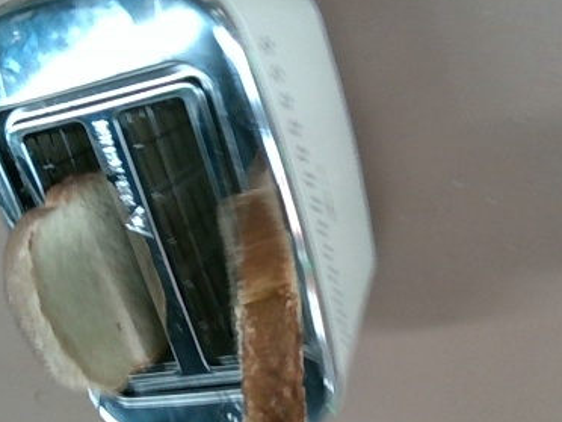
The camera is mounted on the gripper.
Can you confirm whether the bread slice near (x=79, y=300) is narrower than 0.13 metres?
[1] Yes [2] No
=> [1] Yes
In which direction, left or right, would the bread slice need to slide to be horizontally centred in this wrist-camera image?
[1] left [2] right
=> [2] right
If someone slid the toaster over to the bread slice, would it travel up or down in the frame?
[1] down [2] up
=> [1] down
